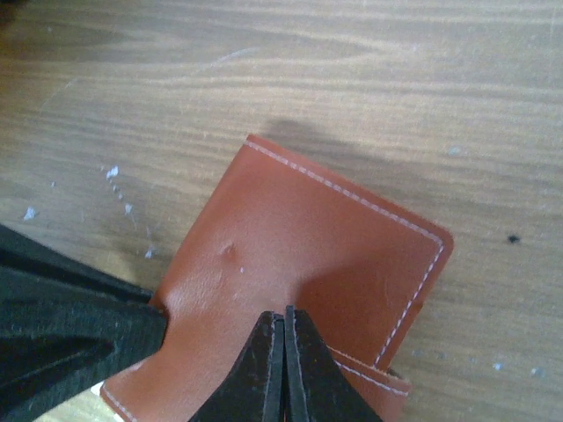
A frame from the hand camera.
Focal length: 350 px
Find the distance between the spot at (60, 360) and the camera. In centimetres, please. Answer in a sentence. In camera coordinates, the spot at (60, 360) has a depth of 10.5 centimetres.
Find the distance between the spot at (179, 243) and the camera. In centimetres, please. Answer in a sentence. In camera coordinates, the spot at (179, 243) has a depth of 13.3 centimetres.
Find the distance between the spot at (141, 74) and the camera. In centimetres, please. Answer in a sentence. In camera coordinates, the spot at (141, 74) has a depth of 15.1 centimetres.
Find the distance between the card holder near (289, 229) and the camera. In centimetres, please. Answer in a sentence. In camera coordinates, the card holder near (289, 229) has a depth of 10.6 centimetres.
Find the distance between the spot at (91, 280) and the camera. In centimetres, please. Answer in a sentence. In camera coordinates, the spot at (91, 280) has a depth of 10.9 centimetres.
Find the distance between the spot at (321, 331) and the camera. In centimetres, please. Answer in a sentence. In camera coordinates, the spot at (321, 331) has a depth of 10.0 centimetres.
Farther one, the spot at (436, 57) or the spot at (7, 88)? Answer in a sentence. Between the spot at (436, 57) and the spot at (7, 88), the one lying at greater depth is the spot at (7, 88).
